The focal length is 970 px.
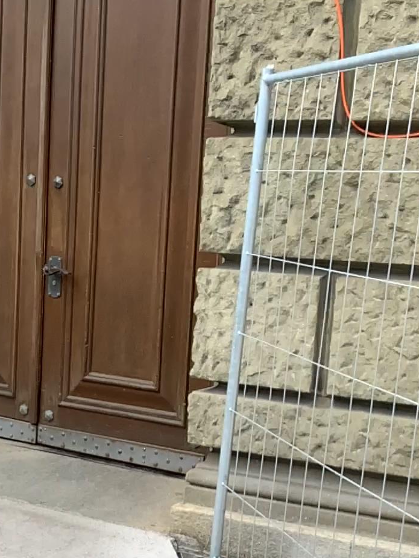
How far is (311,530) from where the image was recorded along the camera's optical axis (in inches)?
145

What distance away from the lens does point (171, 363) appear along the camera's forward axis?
15.7 ft

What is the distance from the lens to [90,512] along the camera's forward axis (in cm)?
410

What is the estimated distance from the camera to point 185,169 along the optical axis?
4791 mm

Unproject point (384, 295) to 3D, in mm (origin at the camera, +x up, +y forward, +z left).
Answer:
(-64, 3565, -638)

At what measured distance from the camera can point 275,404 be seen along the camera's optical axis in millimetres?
3733

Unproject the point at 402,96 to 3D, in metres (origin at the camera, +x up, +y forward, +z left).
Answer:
(0.63, 3.51, -0.68)

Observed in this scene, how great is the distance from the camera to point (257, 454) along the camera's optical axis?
3769mm

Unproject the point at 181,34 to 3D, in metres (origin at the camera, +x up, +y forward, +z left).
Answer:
(1.17, 4.82, 0.14)

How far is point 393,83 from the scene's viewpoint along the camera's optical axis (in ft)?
11.5

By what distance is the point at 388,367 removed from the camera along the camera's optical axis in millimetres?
3562

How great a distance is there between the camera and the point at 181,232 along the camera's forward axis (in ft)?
15.8
